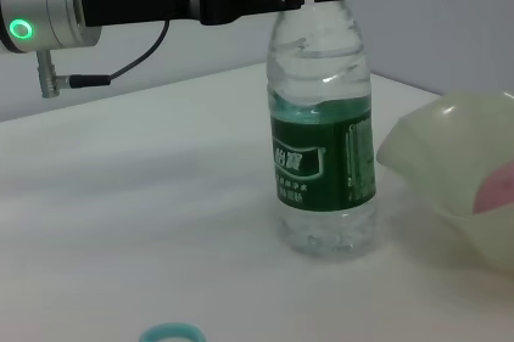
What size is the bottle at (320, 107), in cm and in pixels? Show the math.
Physical size ~ 14.3 cm
Opposite edges: (315, 2), (327, 254)
Size in the image = sqrt((327 - 315)**2 + (254 - 2)**2) = 252 px
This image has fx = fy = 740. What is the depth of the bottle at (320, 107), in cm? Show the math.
Depth = focal length * physical size / size in the image = 740 * 14.3 / 252 = 42.0 cm
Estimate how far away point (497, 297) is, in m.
0.367
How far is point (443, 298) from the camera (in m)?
0.370
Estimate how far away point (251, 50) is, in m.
0.889
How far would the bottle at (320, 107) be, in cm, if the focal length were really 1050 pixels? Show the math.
Depth = focal length * physical size / size in the image = 1050 * 14.3 / 252 = 59.6 cm
